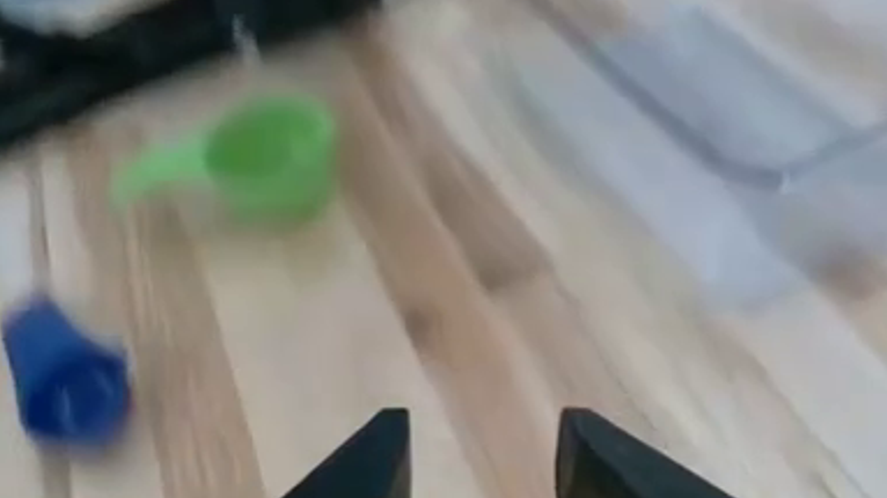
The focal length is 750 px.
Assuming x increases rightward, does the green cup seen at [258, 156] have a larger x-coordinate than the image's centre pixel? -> No
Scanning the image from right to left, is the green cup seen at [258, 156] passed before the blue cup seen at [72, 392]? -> Yes
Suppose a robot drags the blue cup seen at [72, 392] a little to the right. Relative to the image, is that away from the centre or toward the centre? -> Toward the centre
